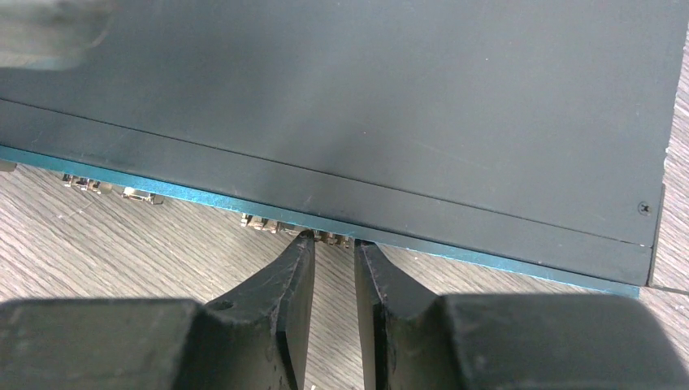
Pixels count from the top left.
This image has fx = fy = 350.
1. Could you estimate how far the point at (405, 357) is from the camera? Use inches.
2 inches
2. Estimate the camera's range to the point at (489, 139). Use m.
0.13 metres
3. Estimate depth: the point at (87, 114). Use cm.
12 centimetres
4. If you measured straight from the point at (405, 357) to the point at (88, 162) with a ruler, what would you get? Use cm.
13 centimetres
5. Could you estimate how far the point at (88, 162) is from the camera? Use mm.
123 millimetres
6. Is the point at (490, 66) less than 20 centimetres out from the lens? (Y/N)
Y
